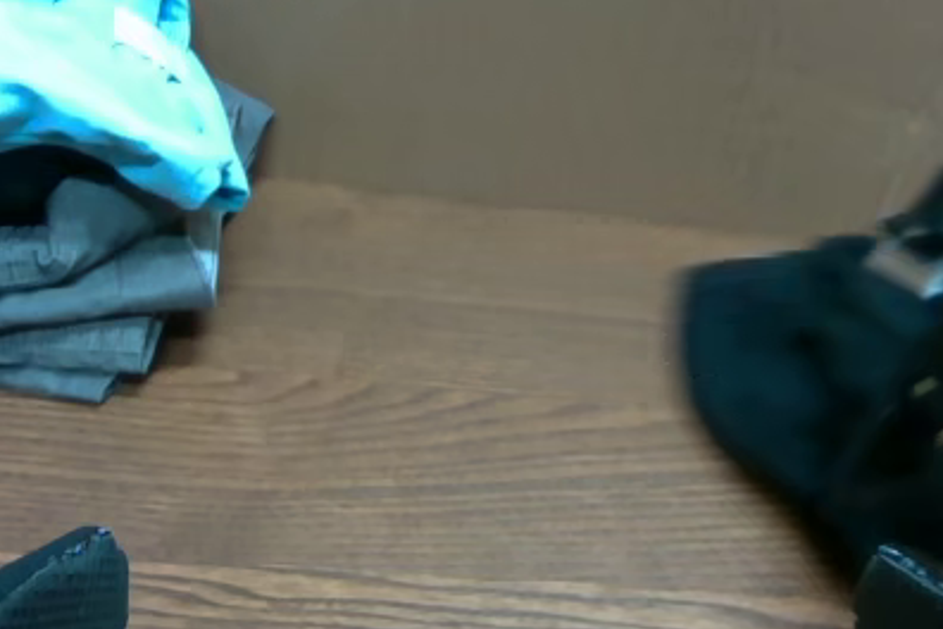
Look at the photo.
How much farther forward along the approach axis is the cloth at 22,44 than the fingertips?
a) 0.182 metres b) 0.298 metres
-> b)
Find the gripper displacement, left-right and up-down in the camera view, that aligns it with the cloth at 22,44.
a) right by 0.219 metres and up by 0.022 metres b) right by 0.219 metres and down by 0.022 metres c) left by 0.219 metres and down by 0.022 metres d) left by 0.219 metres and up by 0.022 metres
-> d)
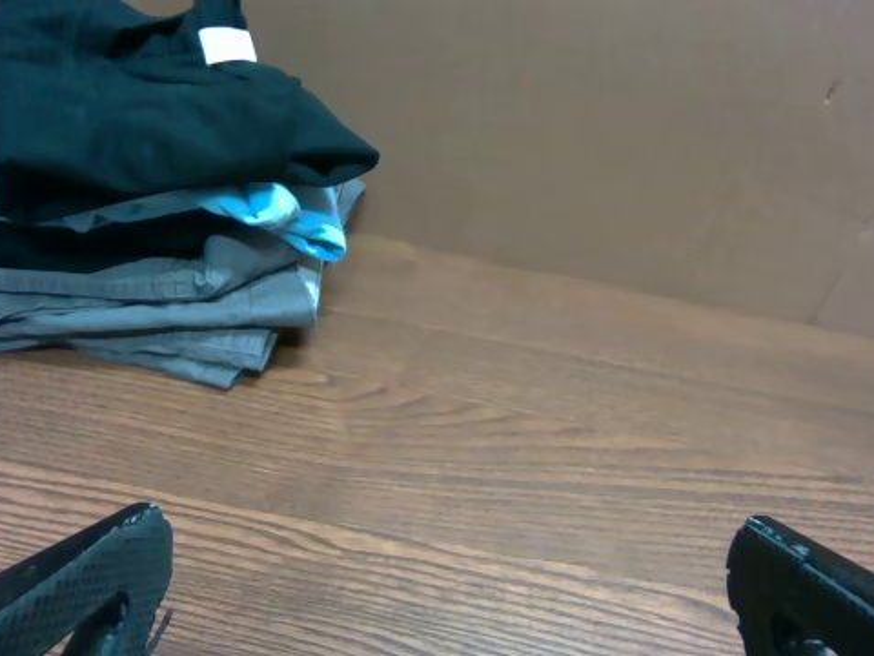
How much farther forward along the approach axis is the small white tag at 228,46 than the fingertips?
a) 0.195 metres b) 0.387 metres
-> b)
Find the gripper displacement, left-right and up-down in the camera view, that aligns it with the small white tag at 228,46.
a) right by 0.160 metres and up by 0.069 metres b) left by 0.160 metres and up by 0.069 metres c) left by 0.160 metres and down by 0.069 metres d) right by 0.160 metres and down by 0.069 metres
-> b)
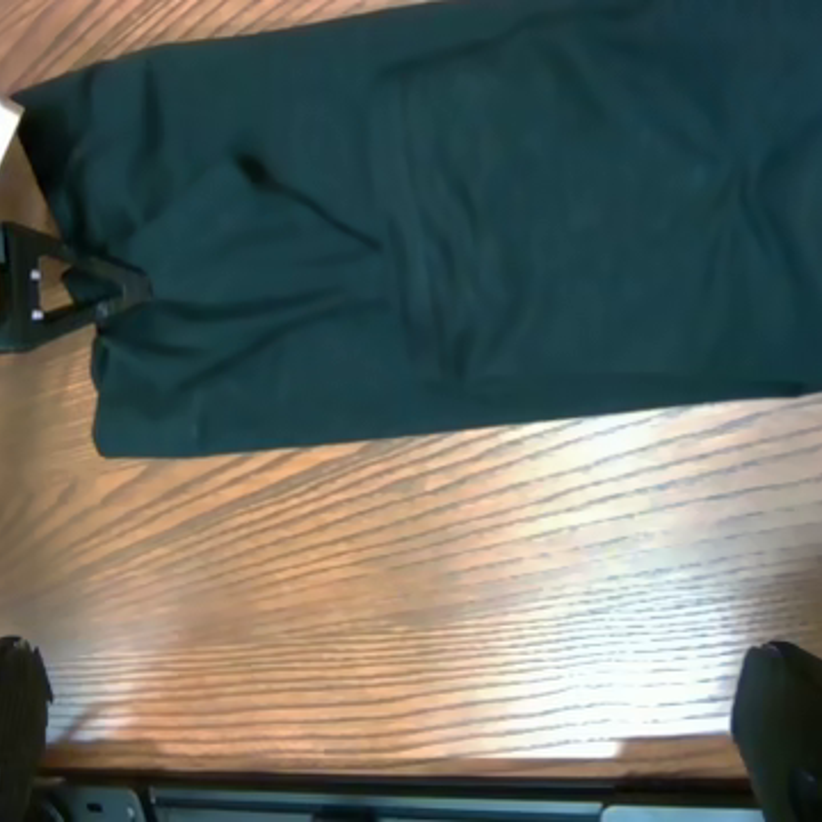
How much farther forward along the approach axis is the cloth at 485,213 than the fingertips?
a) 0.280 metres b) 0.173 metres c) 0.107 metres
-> a)
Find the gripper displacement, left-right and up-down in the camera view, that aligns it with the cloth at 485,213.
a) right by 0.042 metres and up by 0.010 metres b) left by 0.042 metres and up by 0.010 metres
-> a)
